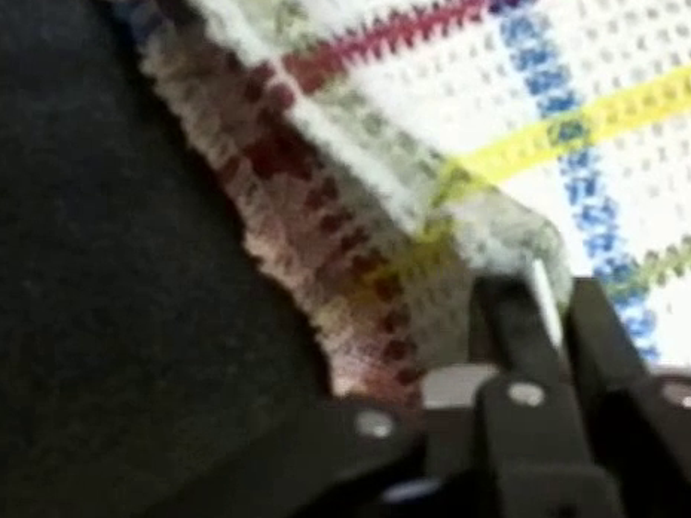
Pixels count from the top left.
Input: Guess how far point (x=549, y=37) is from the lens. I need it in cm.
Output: It's about 18.4 centimeters away.
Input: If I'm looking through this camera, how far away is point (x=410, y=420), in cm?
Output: Depth: 12.2 centimeters.
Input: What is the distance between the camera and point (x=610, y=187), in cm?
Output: Depth: 18.8 centimeters.
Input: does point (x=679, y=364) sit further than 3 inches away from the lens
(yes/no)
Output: yes
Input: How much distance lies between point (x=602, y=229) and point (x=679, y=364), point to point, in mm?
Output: 28 millimeters or so.
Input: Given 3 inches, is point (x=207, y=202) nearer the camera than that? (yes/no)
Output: no
